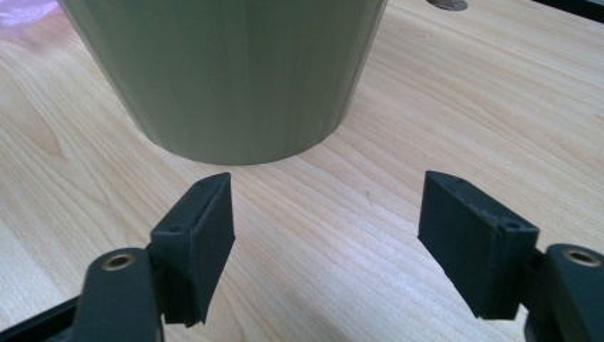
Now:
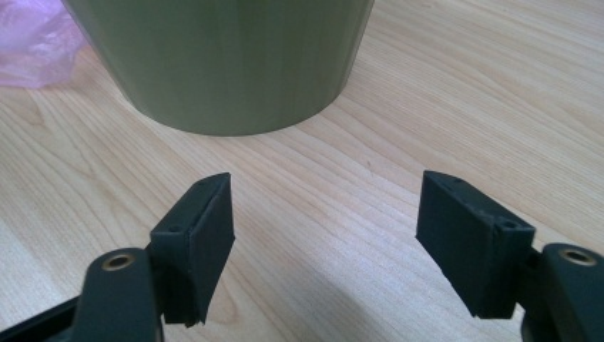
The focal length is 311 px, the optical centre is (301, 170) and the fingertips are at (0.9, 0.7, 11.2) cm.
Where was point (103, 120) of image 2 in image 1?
[117, 149]
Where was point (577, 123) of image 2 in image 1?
[564, 152]
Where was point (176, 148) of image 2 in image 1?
[185, 177]
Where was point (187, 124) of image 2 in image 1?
[195, 151]
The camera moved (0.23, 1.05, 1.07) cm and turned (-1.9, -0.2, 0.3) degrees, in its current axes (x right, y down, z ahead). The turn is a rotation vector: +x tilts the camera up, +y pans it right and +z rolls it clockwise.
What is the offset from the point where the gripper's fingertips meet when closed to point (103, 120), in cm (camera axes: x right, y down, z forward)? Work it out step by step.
Match in image 1: (117, 149)
Lens distortion: small
Without the rotation = (117, 149) rotated by (1.9, 0.2, -0.3) degrees = (118, 140)
Parallax in y = 140 - 120 = 20 px
Pixels from centre = 140 - 170 = -30 px
Depth = (focal length * move down - pixels from centre * move ahead) / parallax = (311 * 1.05 - (-30) * 1.07) / 20 = (326.55 - (-32.1)) / 20 = 358.65 / 20 = 17.9 cm
Right of the camera = (x - centre x) * depth / focal length = (103 - 301) * 17.9 / 311 = -11.4 cm
Down from the camera = (y - centre y) * depth / focal length = (120 - 170) * 17.9 / 311 = -2.9 cm
From the fingertips = (right, down, depth) - fingertips = (-11.4, -2.9, 17.9) - (0.9, 0.7, 11.2) = (-12.3, -3.6, 6.7) cm
Would closing now pinch that exact spot? no
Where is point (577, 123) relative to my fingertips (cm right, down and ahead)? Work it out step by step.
Match in image 1: (564, 152)
Lens distortion: small
Without the rotation = (564, 152) rotated by (1.9, 0.2, -0.3) degrees = (566, 140)
Parallax in y = 140 - 123 = 17 px
Pixels from centre = 140 - 170 = -30 px
Depth = (focal length * move down - pixels from centre * move ahead) / parallax = (311 * 1.05 - (-30) * 1.07) / 17 = (326.55 - (-32.1)) / 17 = 358.65 / 17 = 21.1 cm
Right of the camera ≈ 19.0 cm
Down from the camera ≈ -3.3 cm
From the fingertips = (right, down, depth) - fingertips = (19.0, -3.3, 21.1) - (0.9, 0.7, 11.2) = (18.1, -4.0, 9.9) cm
Would closing now pinch that exact spot? no
